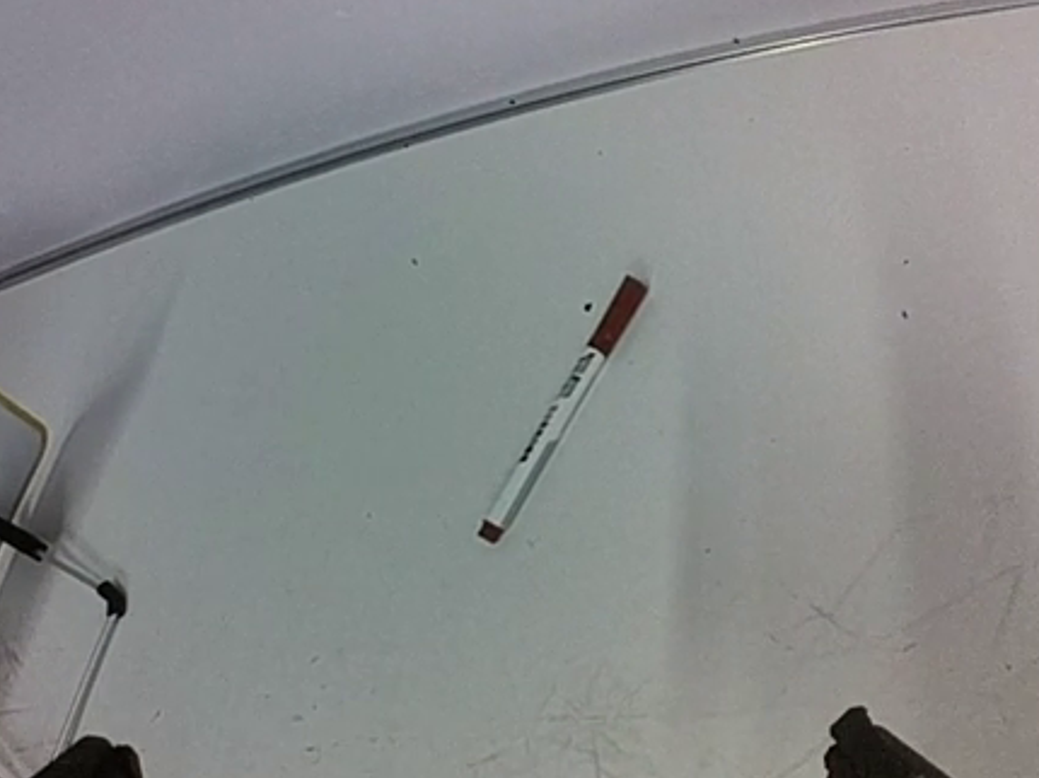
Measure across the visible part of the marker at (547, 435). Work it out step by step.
Physical size: about 13.8 cm
Edge pixels: (488, 539), (637, 282)
Size in the image = sqrt((637 - 488)^2 + (539 - 282)^2) = 297 px
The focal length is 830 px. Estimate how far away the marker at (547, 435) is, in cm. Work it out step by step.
Depth = focal length * physical size / size in the image = 830 * 13.8 / 297 = 38.6 cm
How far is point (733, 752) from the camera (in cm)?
27.8
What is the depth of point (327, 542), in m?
0.41
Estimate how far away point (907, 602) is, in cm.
27.2
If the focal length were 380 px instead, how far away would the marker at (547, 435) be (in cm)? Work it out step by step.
Depth = focal length * physical size / size in the image = 380 * 13.8 / 297 = 17.7 cm
